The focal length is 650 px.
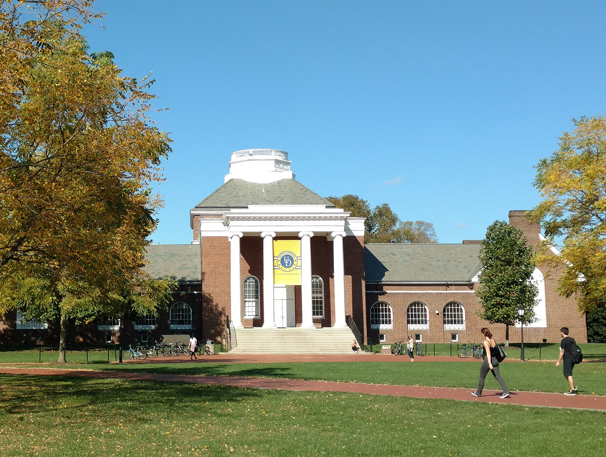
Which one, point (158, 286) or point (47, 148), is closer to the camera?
point (47, 148)

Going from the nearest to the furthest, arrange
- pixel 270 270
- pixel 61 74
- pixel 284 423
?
pixel 284 423, pixel 61 74, pixel 270 270

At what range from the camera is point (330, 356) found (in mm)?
36375

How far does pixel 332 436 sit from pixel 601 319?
45.1m

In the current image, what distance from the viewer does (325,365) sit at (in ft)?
91.2

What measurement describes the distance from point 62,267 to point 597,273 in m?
21.6

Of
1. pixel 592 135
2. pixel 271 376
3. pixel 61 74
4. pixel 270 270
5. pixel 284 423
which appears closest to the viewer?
pixel 284 423

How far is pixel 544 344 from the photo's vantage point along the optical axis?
153 feet

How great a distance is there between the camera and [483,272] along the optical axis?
147 ft

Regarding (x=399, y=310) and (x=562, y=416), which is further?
(x=399, y=310)

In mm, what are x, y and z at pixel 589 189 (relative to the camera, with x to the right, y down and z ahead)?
(12805, -1744, 29047)

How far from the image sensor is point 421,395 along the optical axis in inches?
653

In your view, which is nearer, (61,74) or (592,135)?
(61,74)

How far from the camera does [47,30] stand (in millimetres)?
12883

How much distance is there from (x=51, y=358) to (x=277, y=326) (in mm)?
14761

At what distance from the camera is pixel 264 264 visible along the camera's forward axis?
4362 centimetres

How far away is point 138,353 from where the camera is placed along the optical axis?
113 feet

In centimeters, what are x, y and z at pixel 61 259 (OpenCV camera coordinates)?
(-567, 73, 1526)

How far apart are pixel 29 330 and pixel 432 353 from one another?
2716 centimetres

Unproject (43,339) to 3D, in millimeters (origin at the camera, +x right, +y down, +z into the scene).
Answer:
(-17890, 7672, 44781)

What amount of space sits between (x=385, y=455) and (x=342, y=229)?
34525 millimetres

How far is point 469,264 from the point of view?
169 feet

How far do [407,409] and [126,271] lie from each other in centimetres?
1318
